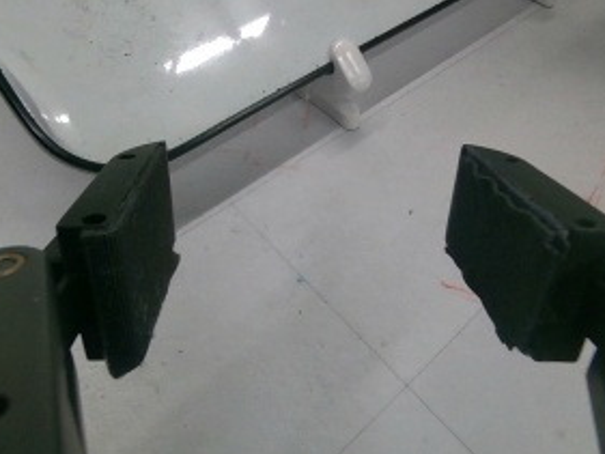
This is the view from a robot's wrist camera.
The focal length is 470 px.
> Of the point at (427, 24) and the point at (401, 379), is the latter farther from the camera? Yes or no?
No
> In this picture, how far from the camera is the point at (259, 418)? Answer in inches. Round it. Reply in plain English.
Measured from the camera, the point at (259, 418) is 6 inches away.
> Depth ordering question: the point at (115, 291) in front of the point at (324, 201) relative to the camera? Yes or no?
Yes
